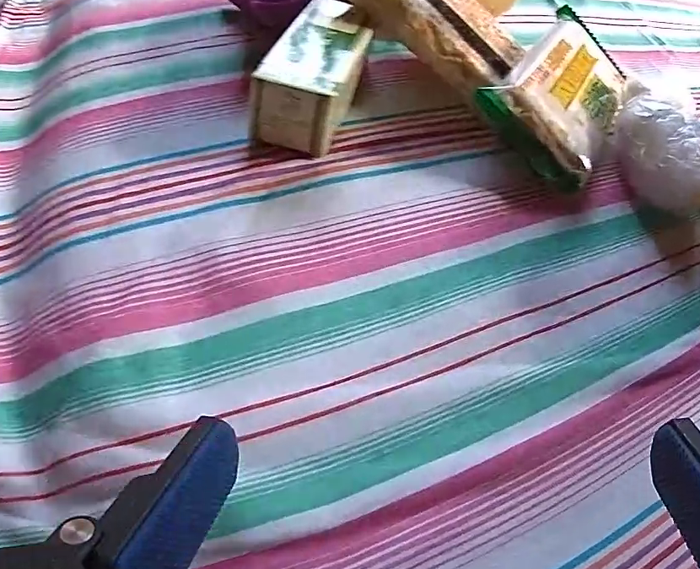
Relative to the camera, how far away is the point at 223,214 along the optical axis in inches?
6.77

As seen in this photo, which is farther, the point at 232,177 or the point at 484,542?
the point at 232,177

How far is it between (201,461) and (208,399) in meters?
0.041

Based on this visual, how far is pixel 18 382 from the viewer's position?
139 millimetres

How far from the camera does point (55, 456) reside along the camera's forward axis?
0.128 meters

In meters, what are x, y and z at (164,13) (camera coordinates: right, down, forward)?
(-0.104, -0.139, 0.235)

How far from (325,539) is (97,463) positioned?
0.066 metres

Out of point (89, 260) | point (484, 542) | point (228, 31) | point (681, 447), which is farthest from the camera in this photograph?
point (228, 31)

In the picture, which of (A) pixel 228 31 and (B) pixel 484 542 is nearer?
(B) pixel 484 542

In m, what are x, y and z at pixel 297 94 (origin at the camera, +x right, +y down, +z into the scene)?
(-0.019, -0.064, 0.167)

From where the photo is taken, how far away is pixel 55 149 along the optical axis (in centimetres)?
18.4

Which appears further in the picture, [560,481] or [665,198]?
[665,198]

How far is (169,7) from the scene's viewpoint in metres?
0.237

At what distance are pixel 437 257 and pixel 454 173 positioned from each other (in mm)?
42

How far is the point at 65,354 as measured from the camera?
0.466 feet

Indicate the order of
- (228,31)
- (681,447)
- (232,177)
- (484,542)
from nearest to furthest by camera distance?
(681,447)
(484,542)
(232,177)
(228,31)

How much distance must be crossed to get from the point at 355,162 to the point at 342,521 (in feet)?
0.409

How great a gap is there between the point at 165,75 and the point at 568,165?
0.176 metres

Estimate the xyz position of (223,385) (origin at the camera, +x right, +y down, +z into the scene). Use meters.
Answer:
(-0.036, 0.028, 0.141)

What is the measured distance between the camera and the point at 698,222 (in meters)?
0.194

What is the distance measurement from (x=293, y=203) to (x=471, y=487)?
0.355ft

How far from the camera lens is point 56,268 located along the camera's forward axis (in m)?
0.157

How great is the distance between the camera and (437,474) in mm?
132
